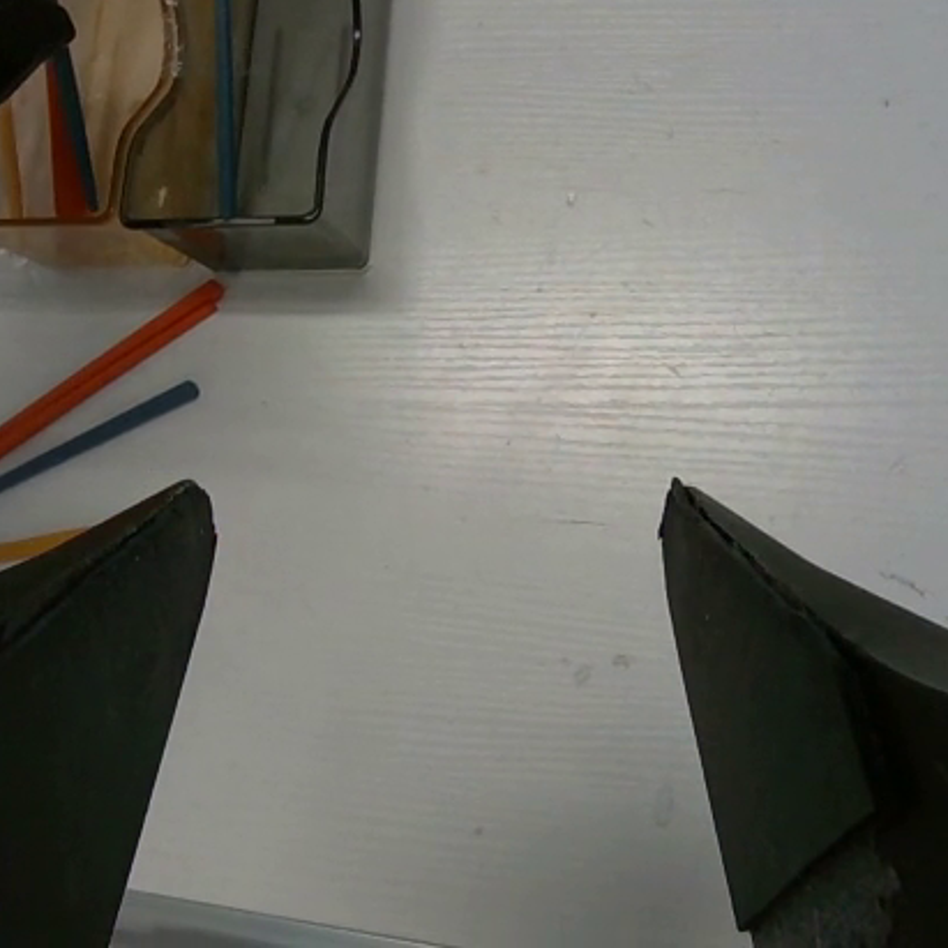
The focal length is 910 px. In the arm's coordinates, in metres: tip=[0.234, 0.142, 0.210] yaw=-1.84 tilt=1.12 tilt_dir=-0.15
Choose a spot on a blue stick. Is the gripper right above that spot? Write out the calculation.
Blue stick: pixel (187, 393)
Spot straight below the gripper: (576, 564)
Error right in the picture ≈ -0.164 m
Error up in the picture ≈ 0.071 m
Picture right, in the arm's axes = (cos(yaw), sin(yaw)) = (cos(-1.84), sin(-1.84)) = (-0.266, -0.964)
Picture up, in the arm's axes = (-sin(yaw), cos(yaw)) = (0.964, -0.266)
Move = error right · picture right + error up · picture up = -0.164 · (-0.266, -0.964) + 0.071 · (0.964, -0.266) = (0.112, 0.139) m
Target = tip + move = (0.234, 0.142) + (0.112, 0.139) = (0.346, 0.281) m
Length of the move = √(0.112² + 0.139²) = 0.179 m
Lined up (within 0.02 m)? 0.179 ≥ 0.02, so no
